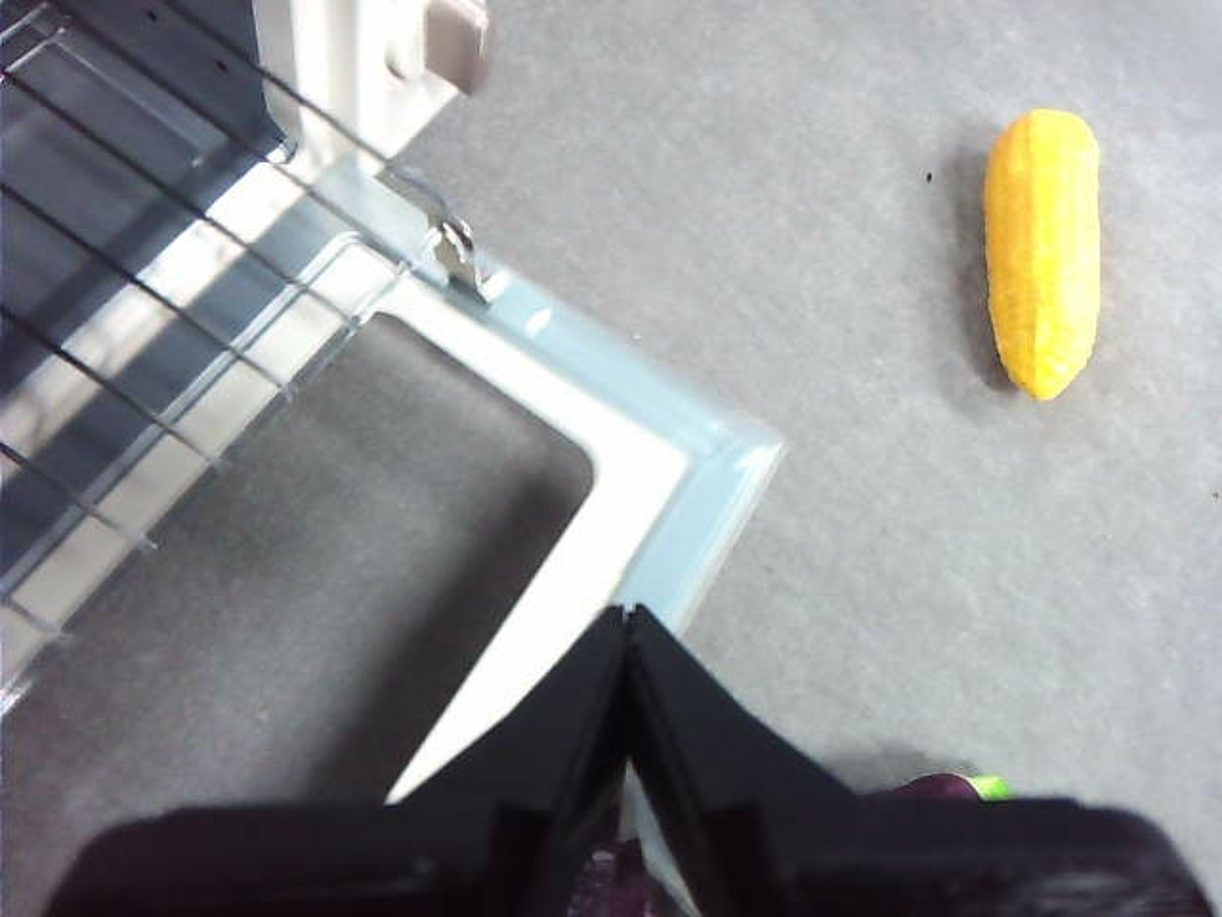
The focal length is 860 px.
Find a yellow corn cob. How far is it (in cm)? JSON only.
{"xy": [1045, 251], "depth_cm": 34.9}
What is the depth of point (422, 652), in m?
0.271
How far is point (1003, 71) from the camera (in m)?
0.429
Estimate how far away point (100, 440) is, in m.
0.237
